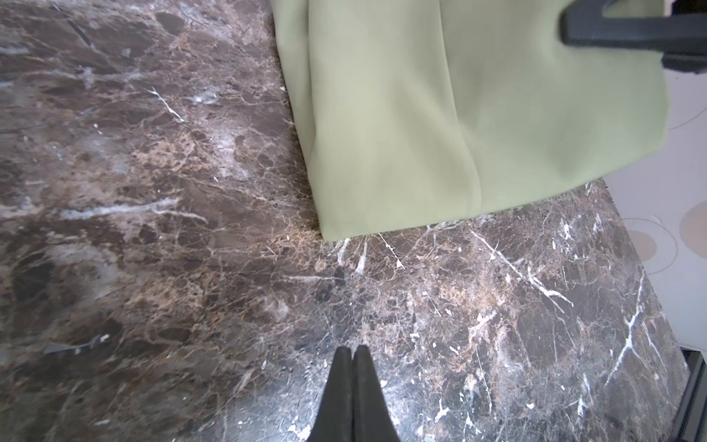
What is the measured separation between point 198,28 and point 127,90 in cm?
6.9

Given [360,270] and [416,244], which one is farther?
[416,244]

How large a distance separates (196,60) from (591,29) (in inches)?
9.03

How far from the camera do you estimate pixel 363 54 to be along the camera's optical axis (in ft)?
0.553

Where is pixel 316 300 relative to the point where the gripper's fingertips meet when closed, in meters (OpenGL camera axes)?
(-0.022, 0.002, -0.068)

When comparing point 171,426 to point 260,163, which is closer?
point 171,426

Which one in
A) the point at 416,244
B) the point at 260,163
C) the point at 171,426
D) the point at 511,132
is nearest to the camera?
the point at 171,426

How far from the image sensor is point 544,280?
283 millimetres

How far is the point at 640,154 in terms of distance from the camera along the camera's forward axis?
13.9cm

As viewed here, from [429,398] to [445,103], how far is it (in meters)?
0.192

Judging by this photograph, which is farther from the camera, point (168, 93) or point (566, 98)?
point (168, 93)

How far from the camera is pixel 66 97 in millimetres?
132

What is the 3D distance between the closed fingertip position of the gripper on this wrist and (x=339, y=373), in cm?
1.7

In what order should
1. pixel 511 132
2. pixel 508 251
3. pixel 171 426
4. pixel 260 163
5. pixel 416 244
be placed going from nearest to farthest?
pixel 171 426
pixel 511 132
pixel 260 163
pixel 416 244
pixel 508 251

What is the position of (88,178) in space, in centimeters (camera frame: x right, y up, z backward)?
(-13.5, 2.0, -12.7)

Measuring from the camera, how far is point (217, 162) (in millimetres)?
158

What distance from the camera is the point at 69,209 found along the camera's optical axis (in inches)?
4.76

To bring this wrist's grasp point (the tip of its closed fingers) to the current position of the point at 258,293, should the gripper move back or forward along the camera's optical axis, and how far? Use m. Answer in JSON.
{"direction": "forward", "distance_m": 0.054}

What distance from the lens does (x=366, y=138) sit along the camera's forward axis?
0.164 metres

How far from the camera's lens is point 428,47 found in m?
0.161

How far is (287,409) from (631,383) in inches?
16.83

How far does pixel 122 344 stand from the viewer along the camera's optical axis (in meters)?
0.117

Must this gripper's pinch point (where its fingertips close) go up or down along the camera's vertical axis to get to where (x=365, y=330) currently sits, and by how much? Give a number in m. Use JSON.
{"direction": "down", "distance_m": 0.020}

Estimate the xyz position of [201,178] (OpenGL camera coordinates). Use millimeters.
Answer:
(-91, 24, -151)

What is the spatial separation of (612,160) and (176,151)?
0.831 feet

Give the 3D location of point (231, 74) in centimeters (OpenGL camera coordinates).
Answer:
(-8.6, 9.9, -17.8)

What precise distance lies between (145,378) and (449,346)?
197mm
